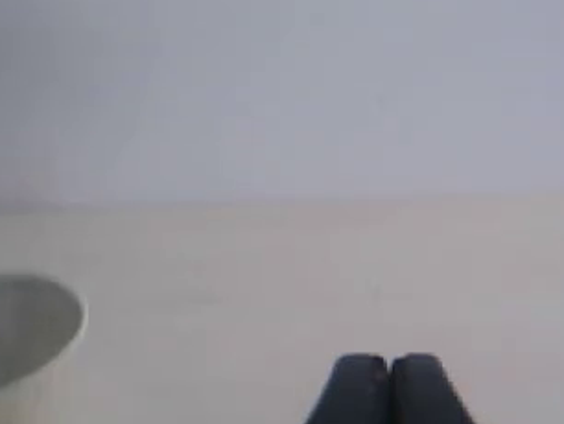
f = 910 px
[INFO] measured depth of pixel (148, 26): 0.670 m
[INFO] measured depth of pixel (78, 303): 0.488 m
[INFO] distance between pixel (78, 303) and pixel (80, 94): 0.251 m
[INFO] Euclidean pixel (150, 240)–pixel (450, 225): 0.222 m
